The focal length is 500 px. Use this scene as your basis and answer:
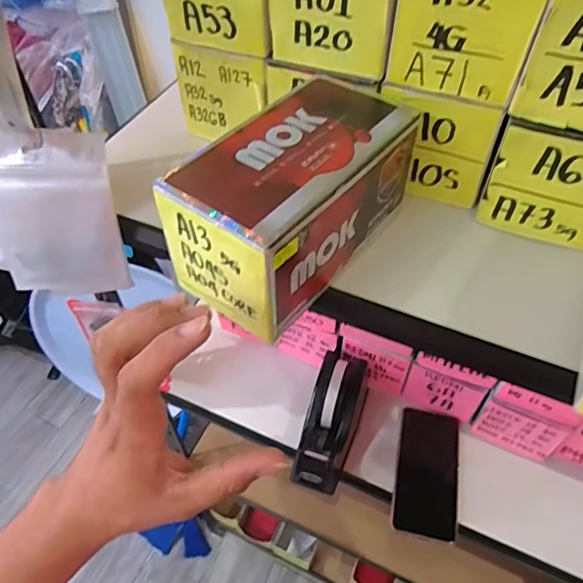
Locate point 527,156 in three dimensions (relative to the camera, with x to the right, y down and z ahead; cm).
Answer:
(17.1, -9.8, 36.7)

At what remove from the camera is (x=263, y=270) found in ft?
0.963

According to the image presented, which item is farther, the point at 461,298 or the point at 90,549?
the point at 461,298

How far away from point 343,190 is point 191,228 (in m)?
0.099

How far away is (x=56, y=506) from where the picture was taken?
1.021 feet

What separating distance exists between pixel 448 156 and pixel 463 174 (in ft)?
0.068

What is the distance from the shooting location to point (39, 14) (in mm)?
890

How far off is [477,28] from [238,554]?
52.63 inches

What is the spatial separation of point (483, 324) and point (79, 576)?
4.564 feet

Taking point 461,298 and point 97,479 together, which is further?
point 461,298

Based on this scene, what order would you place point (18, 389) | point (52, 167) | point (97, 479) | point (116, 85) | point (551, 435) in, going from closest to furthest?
point (97, 479) < point (52, 167) < point (551, 435) < point (116, 85) < point (18, 389)

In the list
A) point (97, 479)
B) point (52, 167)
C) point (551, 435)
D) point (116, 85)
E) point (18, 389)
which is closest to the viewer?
point (97, 479)

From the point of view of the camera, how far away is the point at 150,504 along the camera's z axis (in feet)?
0.927

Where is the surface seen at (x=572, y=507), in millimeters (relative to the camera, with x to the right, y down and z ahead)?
(338, 260, 608)

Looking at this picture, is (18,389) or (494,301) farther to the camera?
(18,389)

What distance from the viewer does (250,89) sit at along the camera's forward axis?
0.444 metres

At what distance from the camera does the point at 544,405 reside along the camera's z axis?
57.6cm

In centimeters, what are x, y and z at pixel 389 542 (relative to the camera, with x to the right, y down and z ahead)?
(18.1, 46.6, 93.9)

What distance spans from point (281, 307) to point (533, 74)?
22.7 cm

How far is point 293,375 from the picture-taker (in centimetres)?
72.1

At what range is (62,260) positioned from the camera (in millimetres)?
470

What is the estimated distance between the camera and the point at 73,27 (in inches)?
34.58

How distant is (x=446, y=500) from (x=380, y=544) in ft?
1.263
